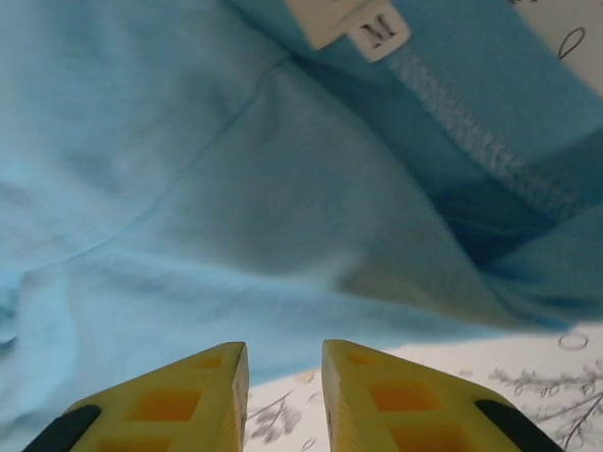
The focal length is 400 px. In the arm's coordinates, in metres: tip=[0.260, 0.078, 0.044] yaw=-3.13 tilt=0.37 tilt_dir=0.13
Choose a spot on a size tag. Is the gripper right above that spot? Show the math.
Size tag: at (330, 1)
Spot straight below the gripper: (312, 298)
Error right in the image: about 0.001 m
Error up in the image: about 0.074 m
Image right, in the arm's axes = (cos(yaw), sin(yaw)) = (cos(-3.13), sin(-3.13)) = (-1.000, -0.012)
Image up, in the arm's axes = (-sin(yaw), cos(yaw)) = (0.012, -1.000)
Move = error right * image right + error up * image up = 0.001 * (-1.000, -0.012) + 0.074 * (0.012, -1.000) = (0.000, -0.074) m
New position = tip + move = (0.260, 0.078) + (0.000, -0.074) = (0.260, 0.004) m
Length of the move = sqrt(0.000^2 + (-0.074)^2) = 0.074 m
Lined up (within 0.02 m)? 0.074 >= 0.02, so no
